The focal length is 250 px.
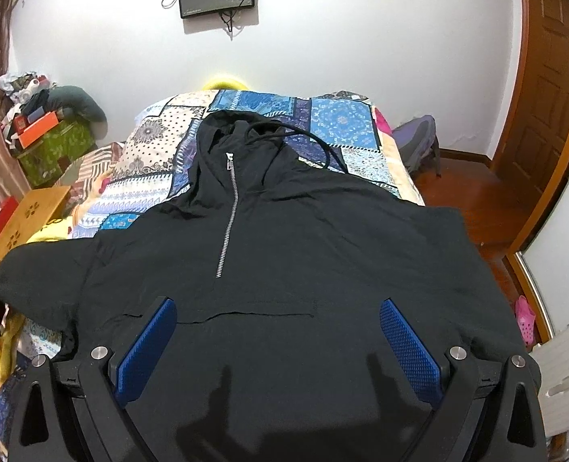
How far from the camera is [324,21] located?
0.977 meters

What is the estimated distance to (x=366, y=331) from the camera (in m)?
0.180

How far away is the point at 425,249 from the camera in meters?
0.245

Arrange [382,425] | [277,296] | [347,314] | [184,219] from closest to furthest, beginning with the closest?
[382,425]
[347,314]
[277,296]
[184,219]

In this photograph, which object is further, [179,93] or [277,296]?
[179,93]

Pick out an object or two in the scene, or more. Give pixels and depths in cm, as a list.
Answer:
- metal half-zip (229, 225): 33.2 cm
- blue patchwork quilt (324, 122): 64.0 cm

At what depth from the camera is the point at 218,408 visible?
152mm

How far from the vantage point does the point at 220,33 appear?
998 millimetres

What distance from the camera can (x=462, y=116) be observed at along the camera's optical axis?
1.355 m

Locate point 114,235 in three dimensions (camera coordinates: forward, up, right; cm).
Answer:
(36.8, -0.8, -30.2)

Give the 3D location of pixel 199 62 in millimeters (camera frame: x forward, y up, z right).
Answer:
(1109, 959, -472)

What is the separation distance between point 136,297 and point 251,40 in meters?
1.366

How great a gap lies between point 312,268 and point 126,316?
9.03 inches

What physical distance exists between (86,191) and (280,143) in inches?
33.10

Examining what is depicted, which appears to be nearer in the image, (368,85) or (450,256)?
(450,256)

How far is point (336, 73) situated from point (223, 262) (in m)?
1.377

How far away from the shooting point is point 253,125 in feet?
1.335

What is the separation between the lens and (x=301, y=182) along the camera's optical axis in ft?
1.093
